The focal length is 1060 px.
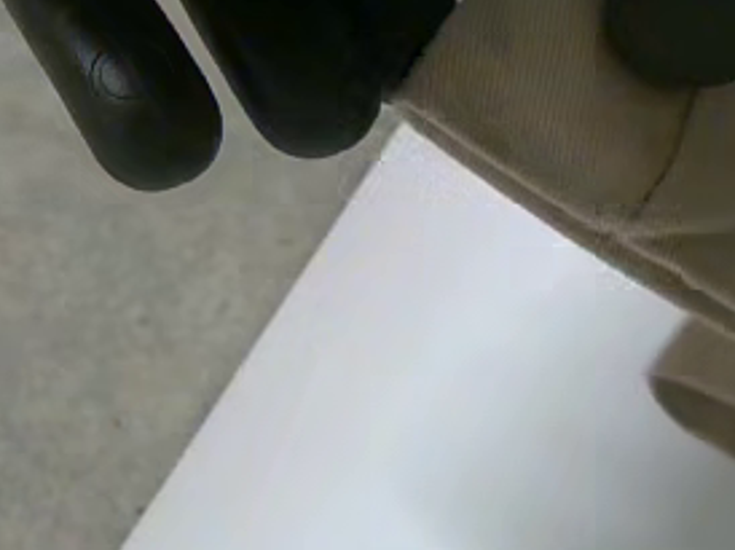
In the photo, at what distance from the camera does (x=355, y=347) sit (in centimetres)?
43.8

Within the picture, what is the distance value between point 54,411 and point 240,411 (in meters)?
0.08

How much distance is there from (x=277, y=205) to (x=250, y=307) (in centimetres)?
5.1

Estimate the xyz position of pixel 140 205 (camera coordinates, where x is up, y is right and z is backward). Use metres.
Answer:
(0.033, -0.105, -0.497)

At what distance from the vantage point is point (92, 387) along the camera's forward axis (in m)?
0.49

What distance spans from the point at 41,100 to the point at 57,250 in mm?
68

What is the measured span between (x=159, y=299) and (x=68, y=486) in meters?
0.09

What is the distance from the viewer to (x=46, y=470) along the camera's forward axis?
0.49 m

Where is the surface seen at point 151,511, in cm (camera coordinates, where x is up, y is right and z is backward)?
(-10.6, -9.7, -49.4)

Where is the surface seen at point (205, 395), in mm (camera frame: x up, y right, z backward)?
(-56, -76, -512)

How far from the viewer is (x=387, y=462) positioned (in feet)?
1.24

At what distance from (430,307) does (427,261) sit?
0.03 meters

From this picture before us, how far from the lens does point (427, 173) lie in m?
0.47

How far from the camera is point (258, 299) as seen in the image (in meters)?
0.52

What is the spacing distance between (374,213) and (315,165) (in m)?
0.05

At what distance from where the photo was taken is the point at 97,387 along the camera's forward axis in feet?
1.62

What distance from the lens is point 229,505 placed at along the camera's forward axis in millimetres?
441

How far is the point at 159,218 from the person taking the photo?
1.642 ft
